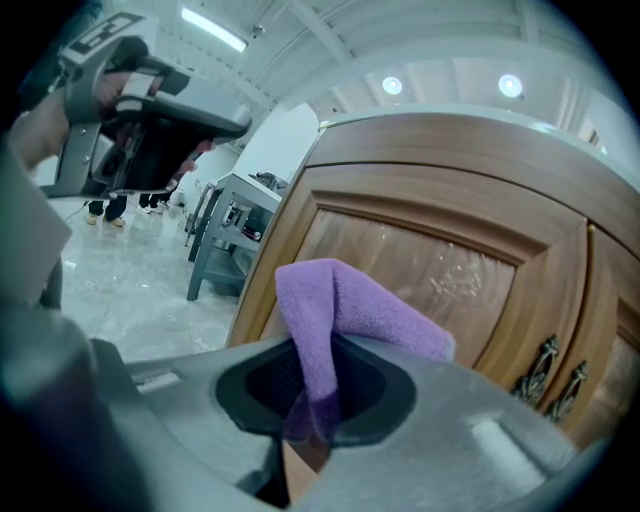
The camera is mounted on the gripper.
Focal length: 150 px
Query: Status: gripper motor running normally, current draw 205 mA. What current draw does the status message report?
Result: The status message reports a current draw of 205 mA.
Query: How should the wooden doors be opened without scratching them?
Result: Grip the dark ornate handles and pull gently, keeping hard edges away from the wood.
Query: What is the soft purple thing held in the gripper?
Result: It is a cloth, like a small towel.
Query: How far is the surface at (279, 151) from where the picture was taken (cm)? Roughly is fine.
Result: about 277 centimeters
Query: Depth ordering question: the cloth at (339, 305) in front of the surface at (305, 145) relative to the camera?
Result: yes
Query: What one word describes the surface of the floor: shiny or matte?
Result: Shiny
